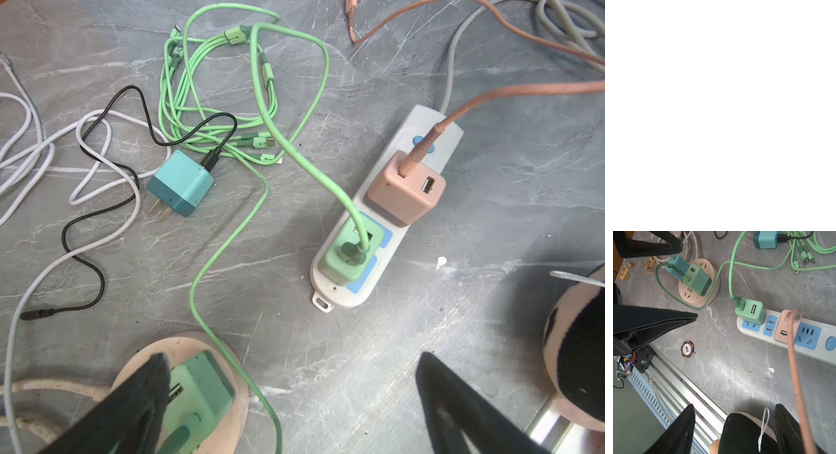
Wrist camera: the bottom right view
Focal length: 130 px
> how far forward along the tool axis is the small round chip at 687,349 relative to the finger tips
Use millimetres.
around 207 millimetres
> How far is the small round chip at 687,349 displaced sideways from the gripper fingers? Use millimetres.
left: 114 millimetres
